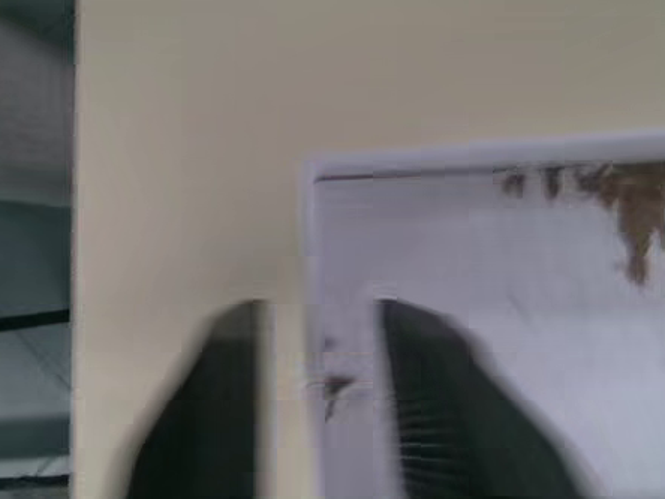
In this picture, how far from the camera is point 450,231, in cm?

14.1 centimeters

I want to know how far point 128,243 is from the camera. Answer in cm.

14.1 centimeters

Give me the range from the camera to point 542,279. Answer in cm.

14.2 centimeters

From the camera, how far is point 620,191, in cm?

14.7 centimeters

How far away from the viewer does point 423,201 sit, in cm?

14.2 centimeters

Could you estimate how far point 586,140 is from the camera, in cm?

14.7 centimeters

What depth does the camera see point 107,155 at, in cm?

14.3 centimeters

